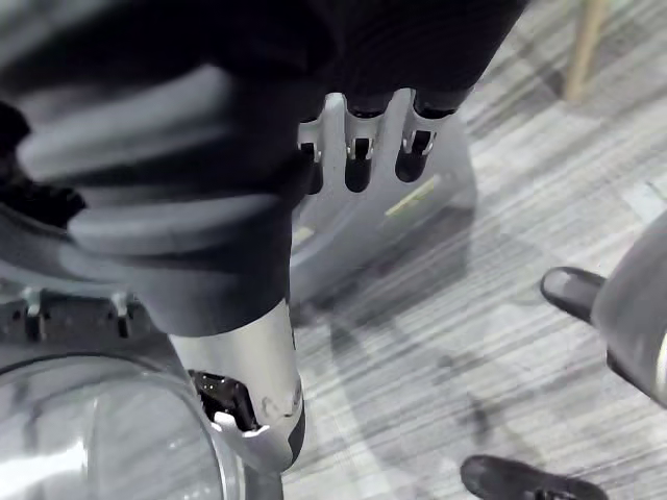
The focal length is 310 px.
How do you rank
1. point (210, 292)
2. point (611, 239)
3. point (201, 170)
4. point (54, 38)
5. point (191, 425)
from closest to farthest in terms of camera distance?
point (54, 38)
point (201, 170)
point (210, 292)
point (191, 425)
point (611, 239)

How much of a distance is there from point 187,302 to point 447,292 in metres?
0.547

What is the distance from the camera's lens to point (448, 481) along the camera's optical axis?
521 mm

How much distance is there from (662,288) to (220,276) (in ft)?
0.842

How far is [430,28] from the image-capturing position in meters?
0.048

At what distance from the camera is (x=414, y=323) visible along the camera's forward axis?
0.596m

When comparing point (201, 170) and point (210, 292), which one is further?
point (210, 292)

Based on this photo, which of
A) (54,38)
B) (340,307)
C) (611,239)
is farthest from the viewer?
(340,307)

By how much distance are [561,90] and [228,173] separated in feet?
2.307

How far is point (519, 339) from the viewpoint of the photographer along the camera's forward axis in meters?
0.509

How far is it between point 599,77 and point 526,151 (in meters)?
0.159

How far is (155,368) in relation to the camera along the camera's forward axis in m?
0.387

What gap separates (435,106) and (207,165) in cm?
8.3

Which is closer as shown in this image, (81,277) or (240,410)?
(240,410)

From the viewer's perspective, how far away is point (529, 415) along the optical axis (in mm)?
484

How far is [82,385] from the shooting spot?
322mm

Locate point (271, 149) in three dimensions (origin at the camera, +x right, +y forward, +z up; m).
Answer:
(-0.011, 0.061, 0.022)

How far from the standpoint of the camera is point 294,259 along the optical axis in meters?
0.429

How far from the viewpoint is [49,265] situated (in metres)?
0.302

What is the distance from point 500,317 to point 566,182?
246 millimetres

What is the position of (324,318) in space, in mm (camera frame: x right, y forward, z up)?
(-2, 698, -124)

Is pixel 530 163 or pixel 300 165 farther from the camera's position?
pixel 530 163

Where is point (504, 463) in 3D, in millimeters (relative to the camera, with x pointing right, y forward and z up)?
(278, 484, -311)
